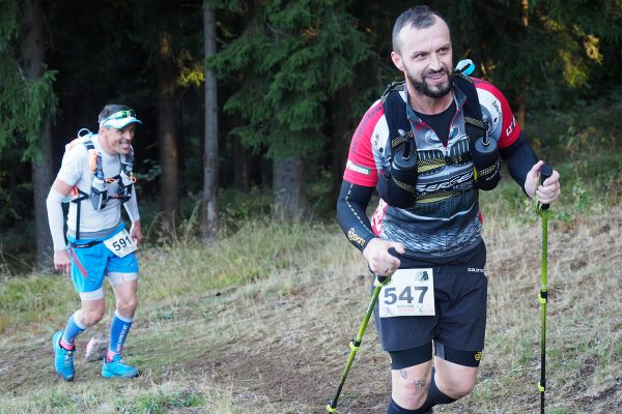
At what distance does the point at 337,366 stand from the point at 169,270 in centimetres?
452

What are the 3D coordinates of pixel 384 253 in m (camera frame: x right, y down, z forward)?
(0.33, 0.21, 3.87)

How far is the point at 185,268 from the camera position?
36.4 ft

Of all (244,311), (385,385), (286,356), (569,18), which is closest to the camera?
(385,385)

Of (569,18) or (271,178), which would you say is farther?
(271,178)

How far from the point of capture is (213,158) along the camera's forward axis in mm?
15234

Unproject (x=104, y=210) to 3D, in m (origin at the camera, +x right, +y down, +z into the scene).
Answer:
(-1.72, 0.03, 7.13)

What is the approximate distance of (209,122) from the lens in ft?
49.6

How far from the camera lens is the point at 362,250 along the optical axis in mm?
4051

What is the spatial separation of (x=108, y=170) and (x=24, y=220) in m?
17.3

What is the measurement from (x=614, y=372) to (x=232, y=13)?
13605 mm

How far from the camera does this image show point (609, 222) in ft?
30.9

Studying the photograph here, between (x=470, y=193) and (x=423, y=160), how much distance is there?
1.12 ft

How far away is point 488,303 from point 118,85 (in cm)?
1718

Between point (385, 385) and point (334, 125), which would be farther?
point (334, 125)

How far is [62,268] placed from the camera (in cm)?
692

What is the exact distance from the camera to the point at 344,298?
8961mm

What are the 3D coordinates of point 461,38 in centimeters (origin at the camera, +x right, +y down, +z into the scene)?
(251, -281, 1434)

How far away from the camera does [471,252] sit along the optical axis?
14.3 ft

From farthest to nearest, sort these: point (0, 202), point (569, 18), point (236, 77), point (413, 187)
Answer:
point (0, 202), point (236, 77), point (569, 18), point (413, 187)

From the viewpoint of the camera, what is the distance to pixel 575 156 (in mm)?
14250

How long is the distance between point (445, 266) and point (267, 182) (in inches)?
1072

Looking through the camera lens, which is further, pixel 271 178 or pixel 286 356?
pixel 271 178
